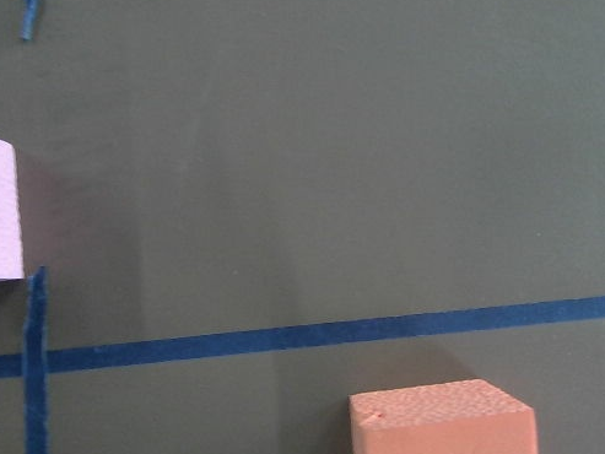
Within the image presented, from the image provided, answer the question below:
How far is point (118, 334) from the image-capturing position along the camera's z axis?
0.26m

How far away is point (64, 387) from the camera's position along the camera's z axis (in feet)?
0.86

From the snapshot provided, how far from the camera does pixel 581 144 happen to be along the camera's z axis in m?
0.26

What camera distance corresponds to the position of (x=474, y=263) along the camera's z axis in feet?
0.84

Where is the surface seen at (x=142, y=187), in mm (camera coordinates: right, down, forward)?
(-68, -17, 269)

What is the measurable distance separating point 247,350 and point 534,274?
5.05 inches

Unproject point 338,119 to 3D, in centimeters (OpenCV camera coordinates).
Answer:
(1.6, -4.8, 26.6)

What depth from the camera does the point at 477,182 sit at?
0.26 m

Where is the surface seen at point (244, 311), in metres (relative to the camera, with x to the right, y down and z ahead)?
(-0.024, 0.035, 0.260)

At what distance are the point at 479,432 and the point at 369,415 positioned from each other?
0.132 ft

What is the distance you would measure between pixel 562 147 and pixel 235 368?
0.17m

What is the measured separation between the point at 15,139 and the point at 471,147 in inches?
7.78

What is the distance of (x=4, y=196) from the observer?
264 millimetres

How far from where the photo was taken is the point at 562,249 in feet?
0.83

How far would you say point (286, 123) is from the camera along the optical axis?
0.877ft

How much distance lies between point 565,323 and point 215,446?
15.7 centimetres

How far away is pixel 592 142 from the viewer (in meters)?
0.26

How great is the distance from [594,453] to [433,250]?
112 mm
